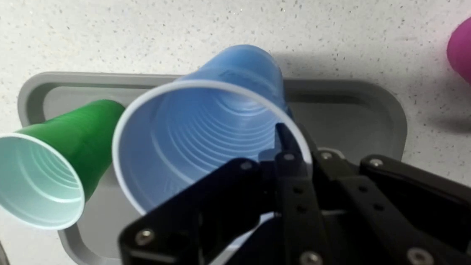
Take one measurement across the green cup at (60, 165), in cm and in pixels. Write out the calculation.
Actual size ≈ 8.4 cm
Edge pixels: (45, 122), (79, 218)
Size in pixels = sqrt((79 - 45)^2 + (218 - 122)^2) = 102 px
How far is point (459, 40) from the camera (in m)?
0.248
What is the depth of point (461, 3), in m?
0.253
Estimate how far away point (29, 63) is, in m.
0.340
